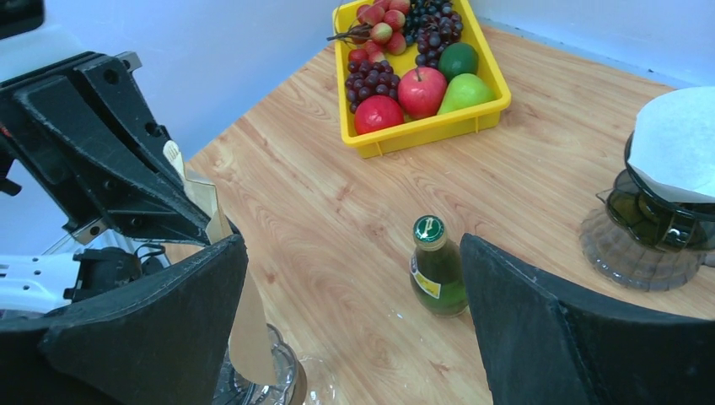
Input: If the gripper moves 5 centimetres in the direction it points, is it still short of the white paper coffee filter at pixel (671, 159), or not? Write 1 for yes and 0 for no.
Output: 1
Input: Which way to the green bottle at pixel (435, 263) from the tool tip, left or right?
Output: Looks like right.
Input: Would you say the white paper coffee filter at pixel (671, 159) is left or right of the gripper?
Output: Right for the white paper coffee filter at pixel (671, 159).
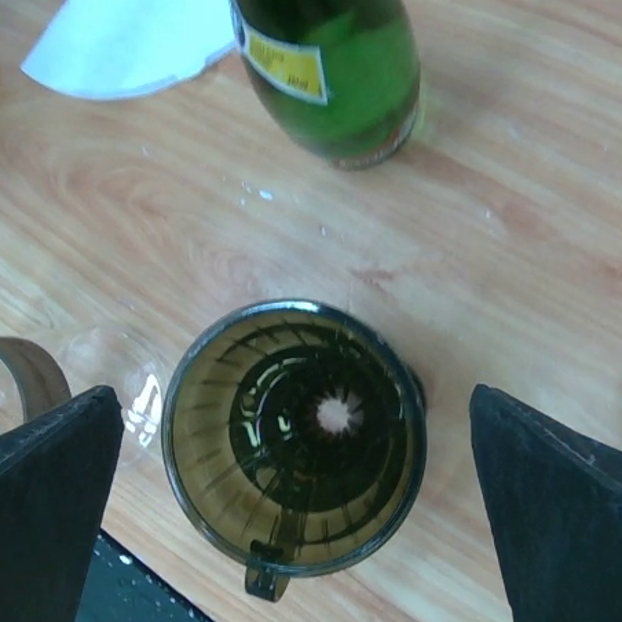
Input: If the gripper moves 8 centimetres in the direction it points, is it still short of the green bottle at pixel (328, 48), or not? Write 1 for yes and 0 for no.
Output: 1
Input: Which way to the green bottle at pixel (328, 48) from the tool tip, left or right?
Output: Looks like right.
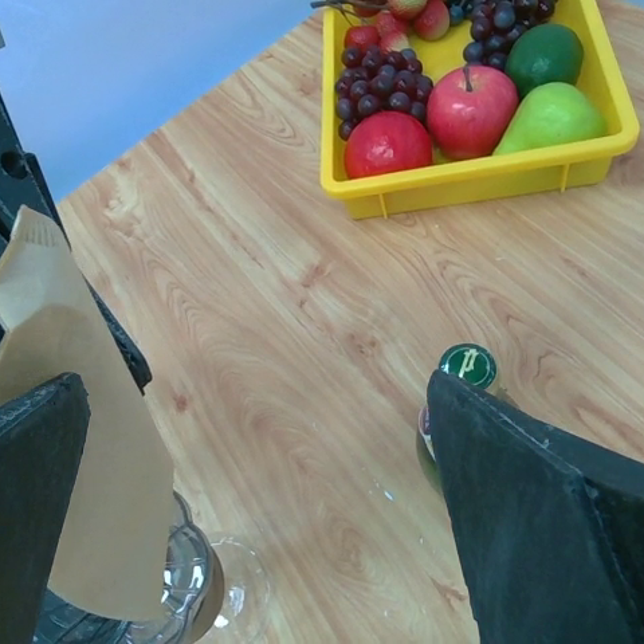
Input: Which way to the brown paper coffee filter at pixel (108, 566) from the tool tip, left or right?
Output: Looks like left.
